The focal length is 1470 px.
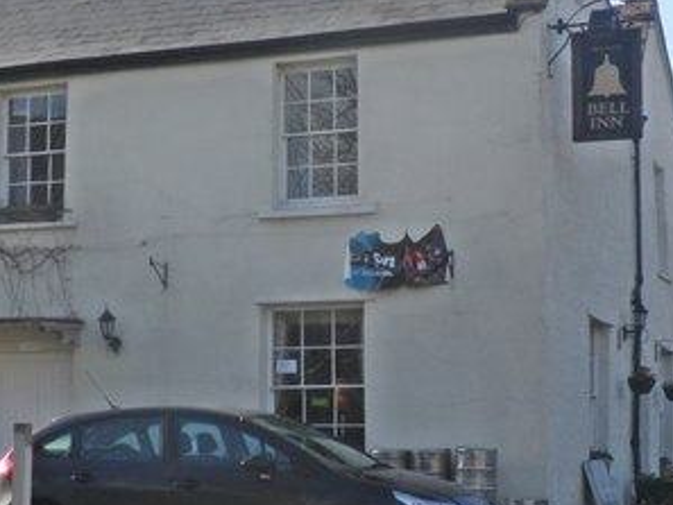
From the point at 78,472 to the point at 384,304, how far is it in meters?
4.16

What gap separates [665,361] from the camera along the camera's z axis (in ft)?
72.3

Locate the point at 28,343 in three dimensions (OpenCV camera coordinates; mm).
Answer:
(-3539, 1041, 16754)

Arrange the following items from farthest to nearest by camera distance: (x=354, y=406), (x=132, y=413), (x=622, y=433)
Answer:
(x=622, y=433) > (x=354, y=406) > (x=132, y=413)

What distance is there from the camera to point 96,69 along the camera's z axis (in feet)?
54.7

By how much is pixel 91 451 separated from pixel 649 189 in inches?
444

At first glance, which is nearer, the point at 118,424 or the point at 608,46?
the point at 118,424

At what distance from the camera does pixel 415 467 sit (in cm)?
1491

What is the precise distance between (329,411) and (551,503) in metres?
2.50

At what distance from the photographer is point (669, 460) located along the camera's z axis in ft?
69.8

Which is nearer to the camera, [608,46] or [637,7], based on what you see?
[608,46]

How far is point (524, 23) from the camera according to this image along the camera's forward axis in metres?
15.1

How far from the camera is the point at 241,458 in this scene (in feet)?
39.8

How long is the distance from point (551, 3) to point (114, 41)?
4968mm

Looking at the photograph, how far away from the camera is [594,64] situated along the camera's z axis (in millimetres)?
15712

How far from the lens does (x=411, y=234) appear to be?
604 inches

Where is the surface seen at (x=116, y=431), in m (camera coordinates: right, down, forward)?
(-1.91, 1.55, 12.68)

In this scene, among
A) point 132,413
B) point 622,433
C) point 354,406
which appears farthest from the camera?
point 622,433

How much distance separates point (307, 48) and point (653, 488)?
6220 millimetres

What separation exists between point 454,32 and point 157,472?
5759 mm

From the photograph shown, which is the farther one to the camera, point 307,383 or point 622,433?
point 622,433

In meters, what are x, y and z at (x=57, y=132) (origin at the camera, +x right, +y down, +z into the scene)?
(-3.25, -1.40, 17.07)

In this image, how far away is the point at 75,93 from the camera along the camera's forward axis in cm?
1685
